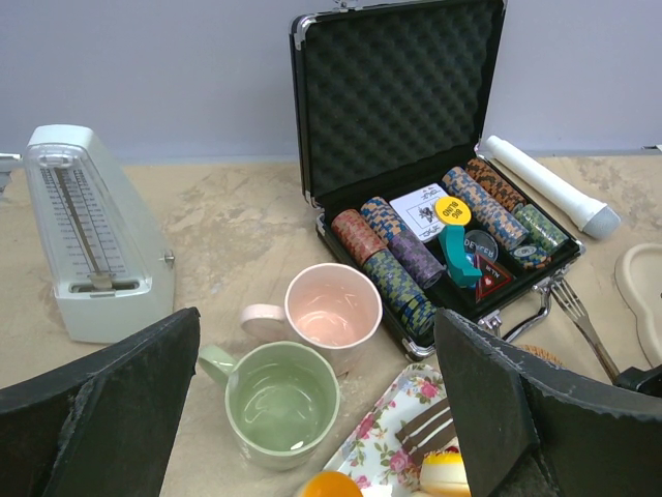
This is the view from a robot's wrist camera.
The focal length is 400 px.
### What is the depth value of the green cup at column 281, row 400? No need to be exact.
38 centimeters

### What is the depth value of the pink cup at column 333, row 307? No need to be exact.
43 centimeters

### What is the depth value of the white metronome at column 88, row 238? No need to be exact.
32 centimeters

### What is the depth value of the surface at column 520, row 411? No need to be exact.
8 centimeters

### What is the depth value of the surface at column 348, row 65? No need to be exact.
43 centimeters

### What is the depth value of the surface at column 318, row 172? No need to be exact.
47 centimeters

